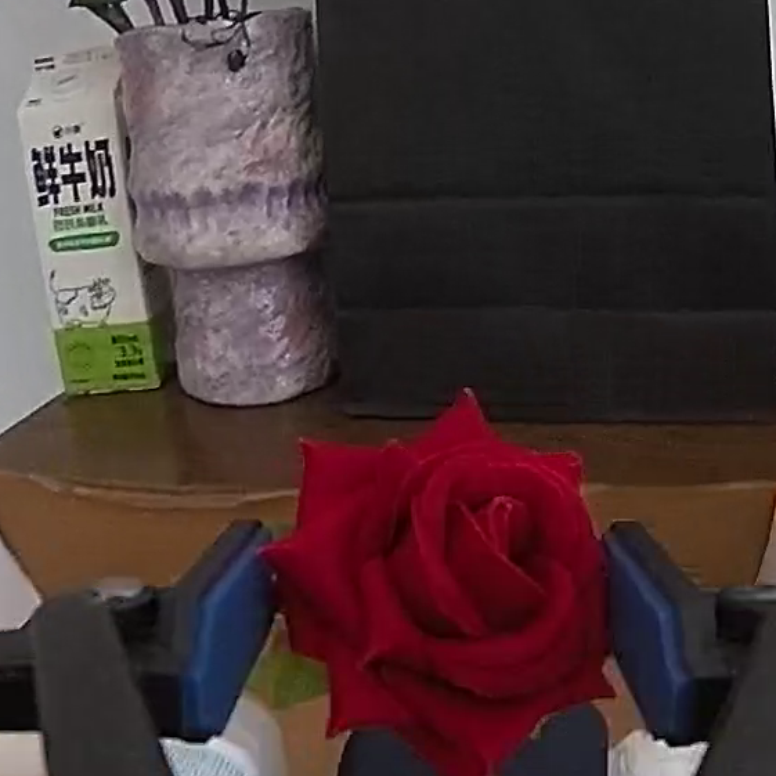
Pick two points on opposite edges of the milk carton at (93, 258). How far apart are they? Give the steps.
Physical size ≈ 23.9 cm
Edge pixels: (60, 56), (116, 392)
Size in pixels = √((116 - 60)² + (392 - 56)²) = 341 px
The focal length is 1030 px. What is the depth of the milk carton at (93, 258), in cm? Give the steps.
Depth = focal length · physical size / size in pixels = 1030 · 23.9 / 341 = 72.2 cm
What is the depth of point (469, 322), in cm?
59.8
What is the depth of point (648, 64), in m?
0.53
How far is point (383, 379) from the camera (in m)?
0.62
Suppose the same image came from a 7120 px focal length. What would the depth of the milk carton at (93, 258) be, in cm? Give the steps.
Depth = focal length · physical size / size in pixels = 7120 · 23.9 / 341 = 499.0 cm
